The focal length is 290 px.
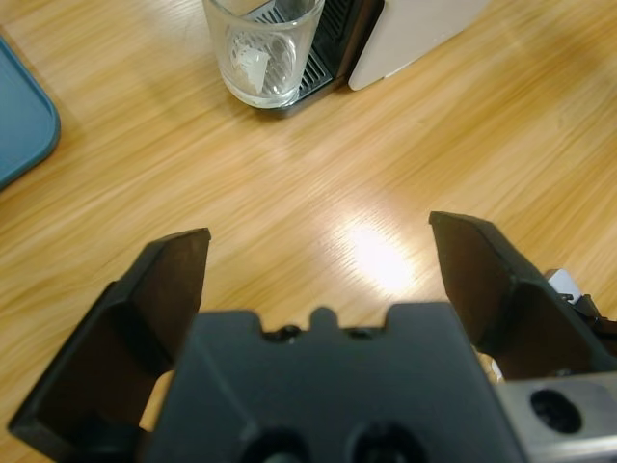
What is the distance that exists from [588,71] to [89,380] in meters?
0.559

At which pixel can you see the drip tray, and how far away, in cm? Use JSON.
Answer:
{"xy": [318, 60], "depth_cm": 24.5}

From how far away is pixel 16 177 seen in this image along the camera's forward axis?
21.0 cm

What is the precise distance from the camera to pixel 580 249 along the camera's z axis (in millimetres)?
324

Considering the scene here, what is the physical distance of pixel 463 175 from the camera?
0.299m

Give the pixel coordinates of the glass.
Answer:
(263, 48)

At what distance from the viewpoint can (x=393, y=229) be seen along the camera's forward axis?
0.909 ft

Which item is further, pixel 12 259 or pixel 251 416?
pixel 12 259

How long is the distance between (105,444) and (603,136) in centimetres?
53.1

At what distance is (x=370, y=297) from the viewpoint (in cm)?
26.6

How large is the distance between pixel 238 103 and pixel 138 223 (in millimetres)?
133

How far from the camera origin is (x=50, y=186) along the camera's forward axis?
217 millimetres

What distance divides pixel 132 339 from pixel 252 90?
0.195 m

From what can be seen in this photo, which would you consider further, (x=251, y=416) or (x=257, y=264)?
(x=257, y=264)

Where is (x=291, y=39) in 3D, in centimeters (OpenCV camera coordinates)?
(-1.4, -12.4, 16.7)

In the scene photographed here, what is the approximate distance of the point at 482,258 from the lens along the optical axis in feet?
0.281

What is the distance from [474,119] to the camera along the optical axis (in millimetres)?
308

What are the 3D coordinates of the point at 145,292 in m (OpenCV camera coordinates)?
(-0.046, 0.012, 0.078)

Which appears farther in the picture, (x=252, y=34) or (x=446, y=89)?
(x=446, y=89)
